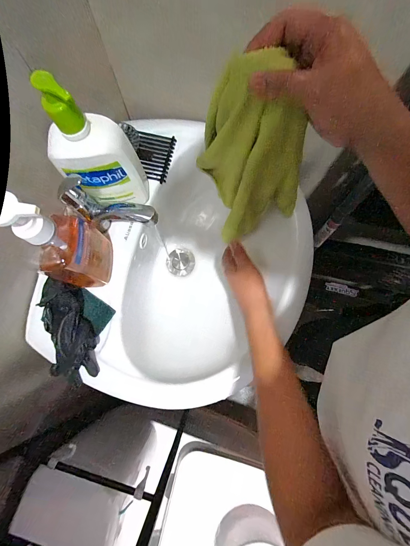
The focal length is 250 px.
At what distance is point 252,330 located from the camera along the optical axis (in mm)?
332

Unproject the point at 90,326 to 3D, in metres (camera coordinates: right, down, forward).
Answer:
(-0.165, 0.077, 0.364)

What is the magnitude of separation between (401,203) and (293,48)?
0.18 meters

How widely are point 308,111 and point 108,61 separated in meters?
0.40

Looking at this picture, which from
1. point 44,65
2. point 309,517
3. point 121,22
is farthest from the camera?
point 44,65

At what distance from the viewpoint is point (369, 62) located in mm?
186

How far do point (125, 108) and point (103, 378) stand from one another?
1.646 feet

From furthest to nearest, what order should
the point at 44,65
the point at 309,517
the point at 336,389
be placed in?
the point at 44,65, the point at 336,389, the point at 309,517

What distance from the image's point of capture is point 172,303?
0.50 metres

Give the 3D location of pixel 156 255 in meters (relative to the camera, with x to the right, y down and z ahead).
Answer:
(-0.099, -0.035, 0.512)

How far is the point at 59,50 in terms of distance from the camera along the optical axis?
16.55 inches

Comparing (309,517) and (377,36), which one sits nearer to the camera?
(309,517)

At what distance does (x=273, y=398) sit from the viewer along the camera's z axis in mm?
293

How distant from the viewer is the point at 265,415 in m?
0.28

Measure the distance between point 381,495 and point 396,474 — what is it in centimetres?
2.1

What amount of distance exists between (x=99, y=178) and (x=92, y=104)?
284mm

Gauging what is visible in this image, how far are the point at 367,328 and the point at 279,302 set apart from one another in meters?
0.13

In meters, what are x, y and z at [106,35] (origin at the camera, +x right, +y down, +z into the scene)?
(-0.152, -0.368, 0.390)

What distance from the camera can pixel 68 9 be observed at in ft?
1.20

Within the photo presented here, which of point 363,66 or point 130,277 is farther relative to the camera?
point 130,277

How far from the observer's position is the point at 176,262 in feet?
1.73

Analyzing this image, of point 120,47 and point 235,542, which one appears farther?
point 235,542

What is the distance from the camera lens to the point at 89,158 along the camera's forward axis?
0.29 metres
